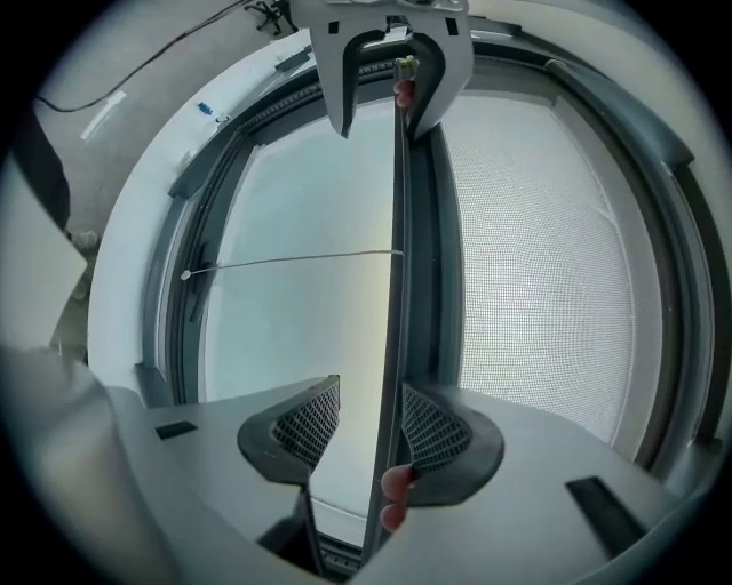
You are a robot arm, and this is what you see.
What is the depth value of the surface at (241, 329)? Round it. 24 cm.
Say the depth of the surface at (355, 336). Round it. 19 cm.
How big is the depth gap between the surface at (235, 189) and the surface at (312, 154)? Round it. 5 cm.
